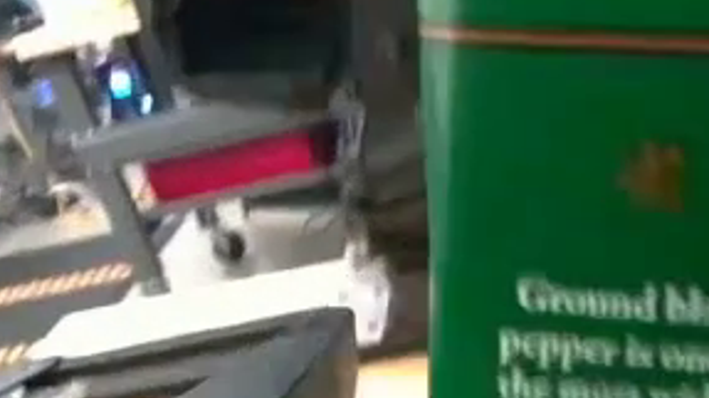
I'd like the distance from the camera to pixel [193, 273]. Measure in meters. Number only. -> 2.989
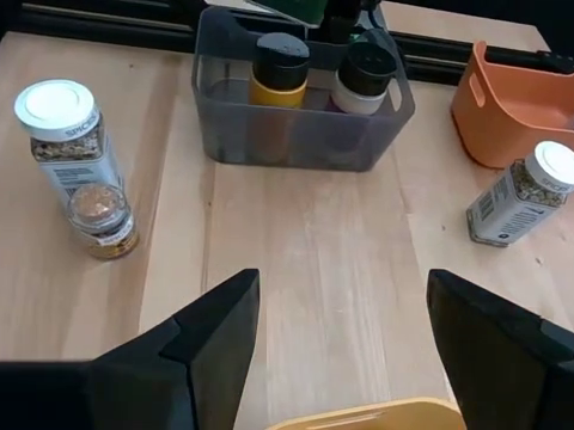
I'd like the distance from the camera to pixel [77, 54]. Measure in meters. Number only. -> 0.430
